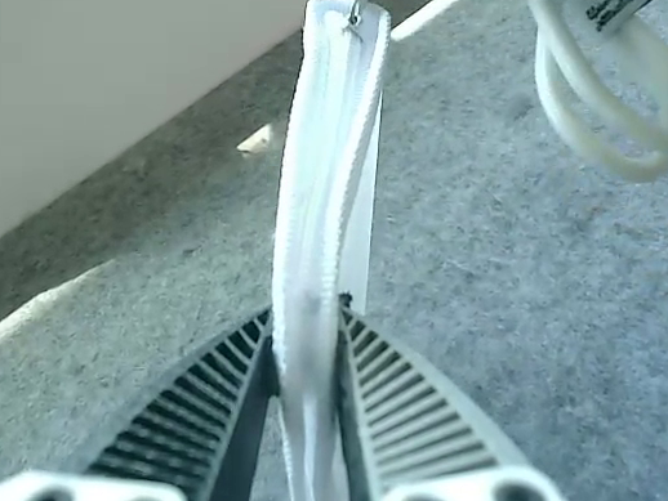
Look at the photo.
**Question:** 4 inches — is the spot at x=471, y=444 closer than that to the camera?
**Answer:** yes

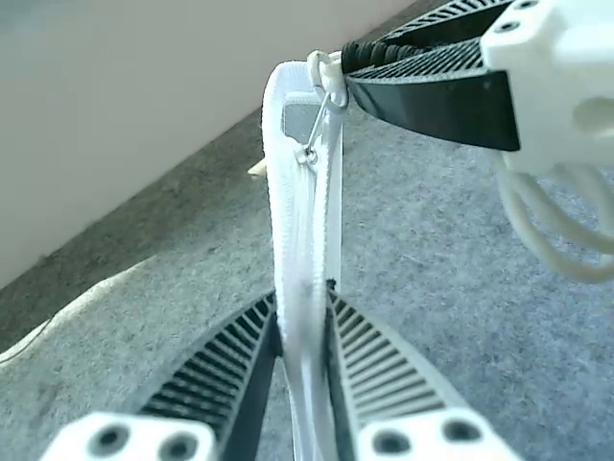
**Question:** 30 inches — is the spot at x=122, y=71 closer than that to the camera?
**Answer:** yes

